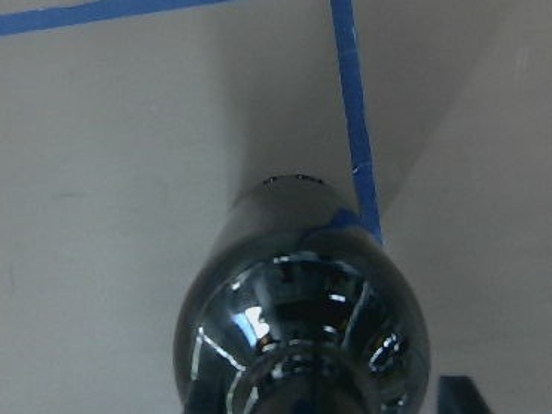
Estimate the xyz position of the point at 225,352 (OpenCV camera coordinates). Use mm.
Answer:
(-14, 40, 193)

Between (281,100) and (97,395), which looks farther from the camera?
(97,395)

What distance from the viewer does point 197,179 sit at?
33.9cm

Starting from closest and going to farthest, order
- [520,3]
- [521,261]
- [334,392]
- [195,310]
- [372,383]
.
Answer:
1. [334,392]
2. [372,383]
3. [195,310]
4. [520,3]
5. [521,261]

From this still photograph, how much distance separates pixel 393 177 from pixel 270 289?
6.28 inches

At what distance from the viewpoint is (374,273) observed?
202mm

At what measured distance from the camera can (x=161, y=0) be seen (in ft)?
1.057

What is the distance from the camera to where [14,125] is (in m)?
0.334

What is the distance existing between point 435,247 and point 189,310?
6.78 inches

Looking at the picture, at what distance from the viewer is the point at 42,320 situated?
35.2 centimetres

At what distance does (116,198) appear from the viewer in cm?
34.1

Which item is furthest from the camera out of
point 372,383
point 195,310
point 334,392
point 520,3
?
point 520,3

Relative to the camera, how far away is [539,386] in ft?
1.173

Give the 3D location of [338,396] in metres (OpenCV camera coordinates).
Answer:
(0.014, 0.043, 0.160)

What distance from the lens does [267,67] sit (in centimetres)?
32.9

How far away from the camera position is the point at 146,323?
35.2 cm

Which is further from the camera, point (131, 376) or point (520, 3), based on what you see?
point (131, 376)

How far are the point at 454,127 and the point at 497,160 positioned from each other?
0.089 feet

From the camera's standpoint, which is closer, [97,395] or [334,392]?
[334,392]

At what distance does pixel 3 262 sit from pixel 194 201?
0.100m

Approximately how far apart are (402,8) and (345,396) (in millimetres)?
218

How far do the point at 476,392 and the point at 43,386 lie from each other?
0.881ft

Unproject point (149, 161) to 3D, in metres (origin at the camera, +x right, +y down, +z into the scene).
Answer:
(-0.062, -0.022, 0.337)
